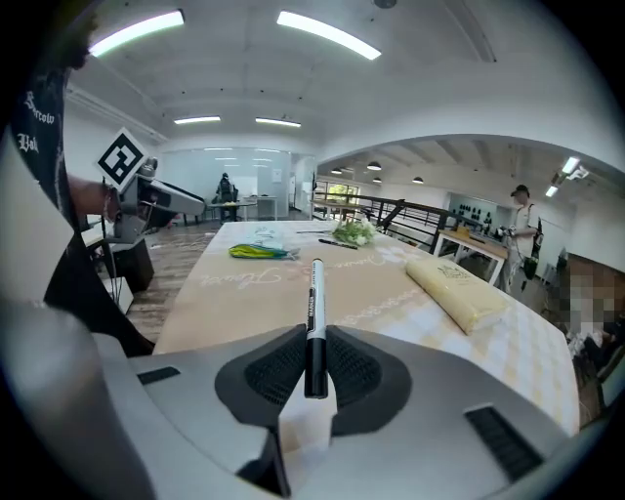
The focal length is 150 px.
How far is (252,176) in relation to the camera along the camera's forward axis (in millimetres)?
4637

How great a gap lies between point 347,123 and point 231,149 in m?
3.782

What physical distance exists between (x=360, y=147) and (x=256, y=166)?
3540mm

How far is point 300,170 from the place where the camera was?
5792mm

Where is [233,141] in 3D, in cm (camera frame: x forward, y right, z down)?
(378.8, -269.8, -370.2)

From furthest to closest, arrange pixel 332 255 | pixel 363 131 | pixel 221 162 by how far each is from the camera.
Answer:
pixel 221 162 → pixel 363 131 → pixel 332 255

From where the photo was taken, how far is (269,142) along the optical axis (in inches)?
169.01

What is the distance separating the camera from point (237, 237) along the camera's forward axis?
0.516 metres

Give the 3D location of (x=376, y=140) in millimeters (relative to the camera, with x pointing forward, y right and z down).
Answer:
(2754, 1388, -2603)

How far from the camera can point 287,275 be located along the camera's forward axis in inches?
12.38

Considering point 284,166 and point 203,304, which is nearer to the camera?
point 203,304

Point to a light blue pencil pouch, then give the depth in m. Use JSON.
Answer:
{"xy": [255, 251], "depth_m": 0.377}

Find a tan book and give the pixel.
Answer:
(454, 292)

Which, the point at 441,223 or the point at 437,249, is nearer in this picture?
the point at 437,249

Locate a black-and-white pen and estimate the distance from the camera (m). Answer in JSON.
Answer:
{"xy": [312, 311], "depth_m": 0.122}

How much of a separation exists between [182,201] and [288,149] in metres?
5.890

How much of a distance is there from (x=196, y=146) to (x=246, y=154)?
5.580ft

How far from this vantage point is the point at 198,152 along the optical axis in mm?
3458

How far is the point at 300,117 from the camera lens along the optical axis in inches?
167.33

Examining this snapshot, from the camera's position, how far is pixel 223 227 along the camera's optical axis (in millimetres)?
659
